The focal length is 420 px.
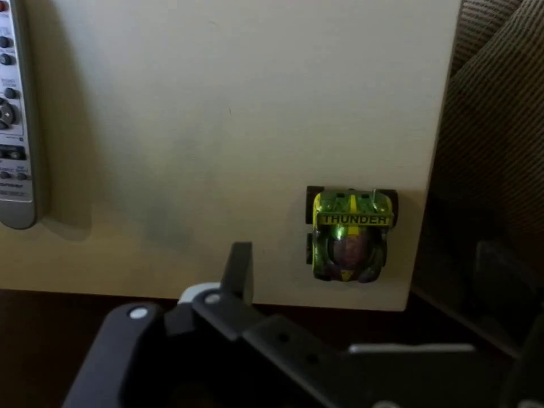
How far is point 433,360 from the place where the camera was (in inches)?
3.56

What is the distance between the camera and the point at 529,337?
8.8 cm

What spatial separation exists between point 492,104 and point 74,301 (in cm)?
42.0

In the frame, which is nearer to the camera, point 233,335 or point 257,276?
point 233,335

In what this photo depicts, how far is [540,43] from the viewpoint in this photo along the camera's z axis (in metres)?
0.31

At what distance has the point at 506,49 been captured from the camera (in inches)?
12.87

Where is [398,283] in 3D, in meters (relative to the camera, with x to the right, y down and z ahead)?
(0.106, 0.067, 0.347)

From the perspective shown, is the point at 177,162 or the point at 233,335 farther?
the point at 177,162

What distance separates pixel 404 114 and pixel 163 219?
0.20m

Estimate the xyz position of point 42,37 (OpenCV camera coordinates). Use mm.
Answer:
(-155, -113, 287)

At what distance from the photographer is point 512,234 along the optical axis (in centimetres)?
39.9

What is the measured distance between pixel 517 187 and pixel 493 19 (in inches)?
5.72

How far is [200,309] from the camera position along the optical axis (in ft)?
0.37

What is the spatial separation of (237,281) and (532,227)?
1.180ft

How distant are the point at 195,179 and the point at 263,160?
56mm

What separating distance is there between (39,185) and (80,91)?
0.08m

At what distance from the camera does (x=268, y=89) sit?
28.8cm

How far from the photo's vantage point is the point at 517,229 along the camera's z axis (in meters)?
0.39

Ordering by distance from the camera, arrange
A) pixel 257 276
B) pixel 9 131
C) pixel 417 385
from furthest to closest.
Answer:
pixel 257 276, pixel 9 131, pixel 417 385

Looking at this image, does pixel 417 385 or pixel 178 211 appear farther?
pixel 178 211

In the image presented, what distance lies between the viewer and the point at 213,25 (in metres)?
0.27

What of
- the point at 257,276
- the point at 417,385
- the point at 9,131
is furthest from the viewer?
the point at 257,276

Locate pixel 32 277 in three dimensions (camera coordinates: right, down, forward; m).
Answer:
(-0.215, 0.066, 0.383)
